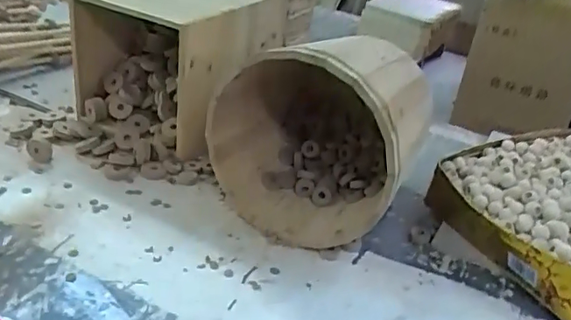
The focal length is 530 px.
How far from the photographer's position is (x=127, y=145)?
75.4cm

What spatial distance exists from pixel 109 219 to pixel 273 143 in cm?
23.4

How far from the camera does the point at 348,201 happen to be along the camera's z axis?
68.4 centimetres

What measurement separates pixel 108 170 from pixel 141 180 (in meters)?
0.048

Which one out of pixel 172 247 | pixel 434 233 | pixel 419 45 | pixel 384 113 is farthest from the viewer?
pixel 419 45

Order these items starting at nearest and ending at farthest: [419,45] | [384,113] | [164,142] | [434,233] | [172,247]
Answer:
[384,113], [172,247], [434,233], [164,142], [419,45]

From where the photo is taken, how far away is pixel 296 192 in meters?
0.692

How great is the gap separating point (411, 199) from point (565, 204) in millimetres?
192

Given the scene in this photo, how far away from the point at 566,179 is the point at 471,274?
19.9 centimetres

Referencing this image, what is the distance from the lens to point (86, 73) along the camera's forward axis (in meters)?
0.926

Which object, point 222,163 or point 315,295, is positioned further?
point 222,163

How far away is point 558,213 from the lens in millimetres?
606

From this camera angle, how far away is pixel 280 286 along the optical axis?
57.2 centimetres

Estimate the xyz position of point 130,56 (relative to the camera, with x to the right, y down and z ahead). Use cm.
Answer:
(-23.8, -16.0, 82.0)

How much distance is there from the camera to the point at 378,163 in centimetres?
69.1

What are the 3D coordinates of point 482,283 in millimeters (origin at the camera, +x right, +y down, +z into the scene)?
(225, 141, 607)

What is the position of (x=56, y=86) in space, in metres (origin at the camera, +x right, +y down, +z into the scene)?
(-0.408, -0.132, 0.949)

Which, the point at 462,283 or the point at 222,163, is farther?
the point at 222,163

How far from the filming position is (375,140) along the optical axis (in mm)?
737

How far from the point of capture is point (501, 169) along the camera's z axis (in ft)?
2.263

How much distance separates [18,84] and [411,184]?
0.675m

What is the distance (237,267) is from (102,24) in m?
0.428

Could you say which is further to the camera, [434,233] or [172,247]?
[434,233]
